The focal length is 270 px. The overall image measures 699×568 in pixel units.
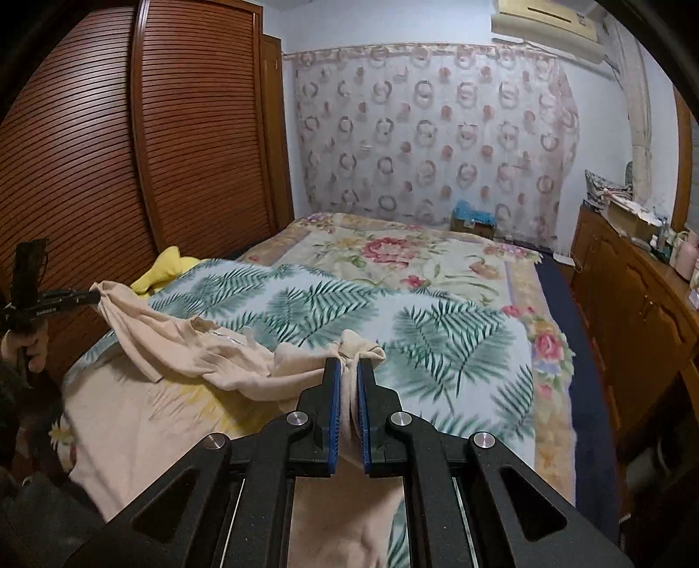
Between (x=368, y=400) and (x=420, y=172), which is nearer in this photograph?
(x=368, y=400)

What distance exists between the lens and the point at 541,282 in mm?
788

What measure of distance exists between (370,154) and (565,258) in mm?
1700

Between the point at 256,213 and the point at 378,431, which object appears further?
the point at 256,213

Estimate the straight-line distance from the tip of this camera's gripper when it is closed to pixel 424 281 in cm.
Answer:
72.5

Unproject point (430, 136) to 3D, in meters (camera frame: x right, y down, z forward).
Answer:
(0.579, -1.154, 1.630)

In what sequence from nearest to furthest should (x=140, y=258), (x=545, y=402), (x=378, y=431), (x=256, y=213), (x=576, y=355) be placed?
(x=378, y=431) → (x=545, y=402) → (x=576, y=355) → (x=140, y=258) → (x=256, y=213)

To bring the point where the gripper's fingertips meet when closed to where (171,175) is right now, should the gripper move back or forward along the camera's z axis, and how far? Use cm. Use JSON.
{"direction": "forward", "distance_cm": 64.2}

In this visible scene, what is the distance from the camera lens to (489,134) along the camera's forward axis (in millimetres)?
1447

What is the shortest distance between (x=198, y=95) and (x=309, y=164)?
1.433 m

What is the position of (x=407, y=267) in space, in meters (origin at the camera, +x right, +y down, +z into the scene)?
(0.199, -0.103, 0.902)

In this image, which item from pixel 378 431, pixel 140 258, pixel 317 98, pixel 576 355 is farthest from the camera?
pixel 317 98

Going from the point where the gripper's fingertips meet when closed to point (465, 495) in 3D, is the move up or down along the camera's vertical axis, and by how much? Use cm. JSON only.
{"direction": "down", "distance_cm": 1.9}

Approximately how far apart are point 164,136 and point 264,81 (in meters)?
0.638

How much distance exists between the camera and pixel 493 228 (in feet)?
5.035

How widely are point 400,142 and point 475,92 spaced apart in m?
0.707

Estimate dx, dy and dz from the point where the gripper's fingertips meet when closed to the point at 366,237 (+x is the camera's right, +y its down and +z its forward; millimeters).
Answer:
(76, -301, 1045)

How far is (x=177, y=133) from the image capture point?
2.374 feet

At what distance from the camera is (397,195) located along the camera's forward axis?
1947 millimetres

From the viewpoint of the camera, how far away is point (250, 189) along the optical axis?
117.9 cm

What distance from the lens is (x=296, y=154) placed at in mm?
2079

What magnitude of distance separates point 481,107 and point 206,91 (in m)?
1.695

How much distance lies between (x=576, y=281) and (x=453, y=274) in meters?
1.415

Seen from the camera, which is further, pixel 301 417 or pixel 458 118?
pixel 458 118

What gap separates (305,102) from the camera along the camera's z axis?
1.796 m

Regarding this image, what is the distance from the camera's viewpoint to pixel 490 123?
1397mm

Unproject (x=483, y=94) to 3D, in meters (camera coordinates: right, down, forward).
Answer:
(0.934, -1.411, 1.301)
